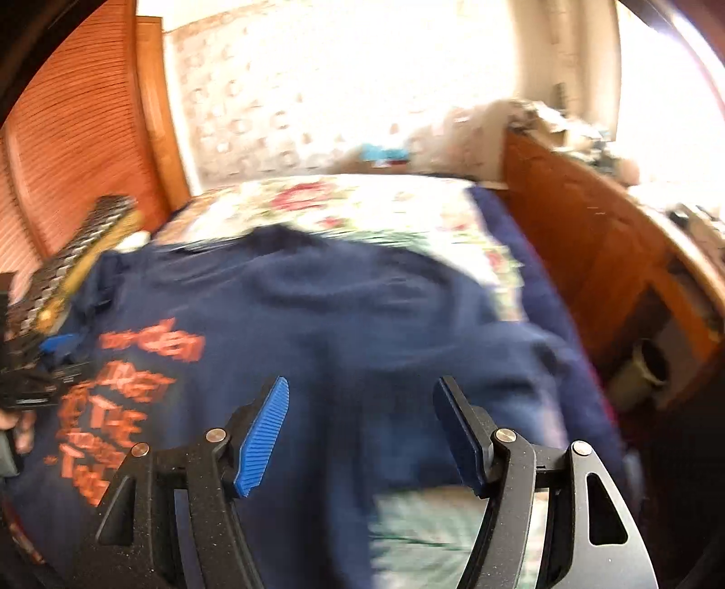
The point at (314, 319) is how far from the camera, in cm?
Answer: Approximately 21.9 centimetres
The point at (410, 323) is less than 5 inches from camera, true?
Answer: No
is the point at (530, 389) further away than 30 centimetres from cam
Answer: No
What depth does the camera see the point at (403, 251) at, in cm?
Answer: Approximately 26.9 centimetres
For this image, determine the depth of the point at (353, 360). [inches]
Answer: Approximately 7.7 inches
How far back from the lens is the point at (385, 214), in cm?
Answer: Approximately 93.2 centimetres
